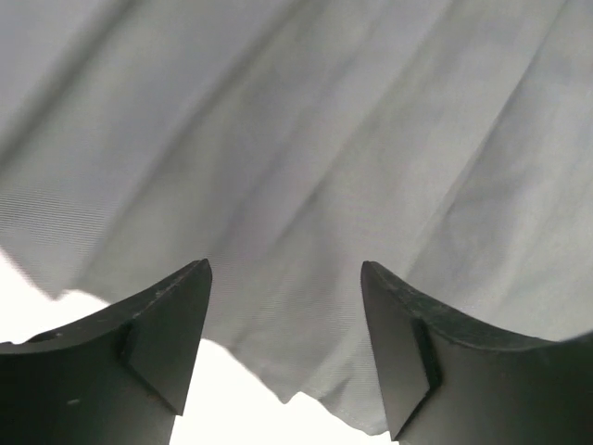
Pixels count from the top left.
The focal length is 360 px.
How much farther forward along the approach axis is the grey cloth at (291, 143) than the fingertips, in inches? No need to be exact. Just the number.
3
